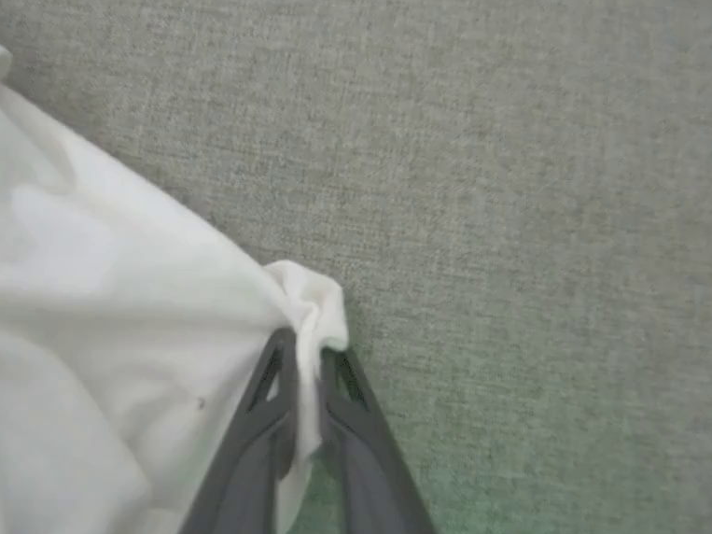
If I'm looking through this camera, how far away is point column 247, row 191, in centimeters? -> 9.6 cm
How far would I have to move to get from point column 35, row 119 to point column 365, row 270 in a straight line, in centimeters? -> 7.2 cm
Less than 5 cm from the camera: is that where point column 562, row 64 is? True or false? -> false
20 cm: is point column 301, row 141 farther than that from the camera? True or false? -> false
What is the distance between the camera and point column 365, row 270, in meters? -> 0.096 m
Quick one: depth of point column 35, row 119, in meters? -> 0.085 m
